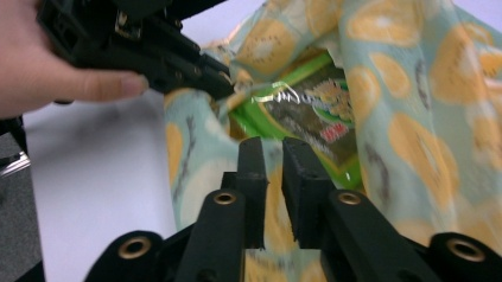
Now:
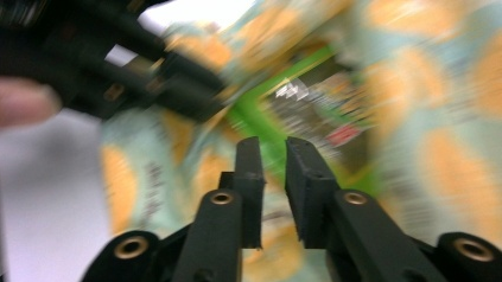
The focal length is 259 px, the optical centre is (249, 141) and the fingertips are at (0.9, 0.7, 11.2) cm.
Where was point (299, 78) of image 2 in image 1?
[298, 83]
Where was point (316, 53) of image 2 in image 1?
[311, 62]
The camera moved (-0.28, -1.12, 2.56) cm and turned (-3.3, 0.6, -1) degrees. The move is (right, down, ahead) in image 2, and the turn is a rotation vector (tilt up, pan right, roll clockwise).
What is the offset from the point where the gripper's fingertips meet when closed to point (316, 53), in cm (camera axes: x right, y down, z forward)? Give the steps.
Same point in image 1: (311, 62)
Lens distortion: small, but the shift is too small to rely on once the turn is undone
Estimated depth ≈ 19.8 cm
Right of the camera = (x - centre x) · depth / focal length = (316 - 249) · 19.8 / 259 = 5.1 cm
Down from the camera = (y - centre y) · depth / focal length = (53 - 141) · 19.8 / 259 = -6.7 cm
From the fingertips = (right, down, depth) - fingertips = (5.1, -6.7, 19.8) - (0.9, 0.7, 11.2) = (4.2, -7.4, 8.6) cm
Would the fingertips close on that exact spot? no
